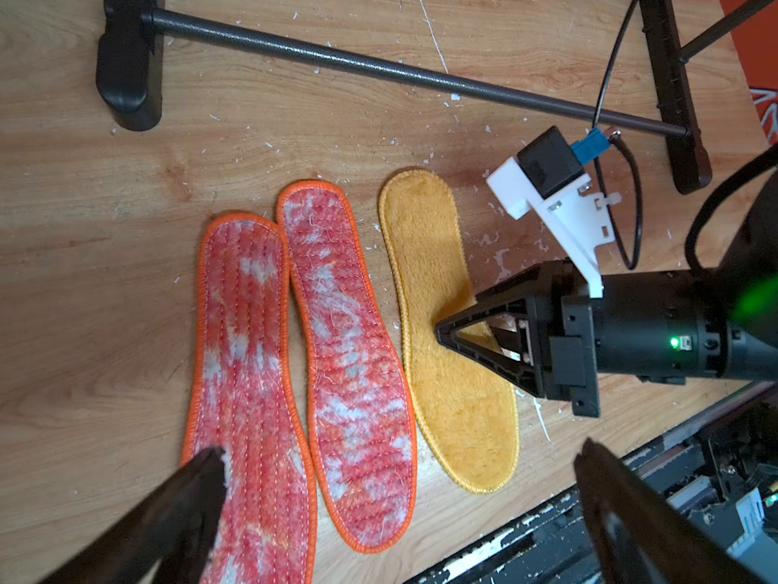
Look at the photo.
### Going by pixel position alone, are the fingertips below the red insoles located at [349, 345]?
yes

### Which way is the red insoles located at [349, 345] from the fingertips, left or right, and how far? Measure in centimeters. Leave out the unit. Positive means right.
-2.8

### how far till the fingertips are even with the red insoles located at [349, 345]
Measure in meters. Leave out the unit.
0.132

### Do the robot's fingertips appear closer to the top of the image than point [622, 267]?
no

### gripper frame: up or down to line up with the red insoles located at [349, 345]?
down

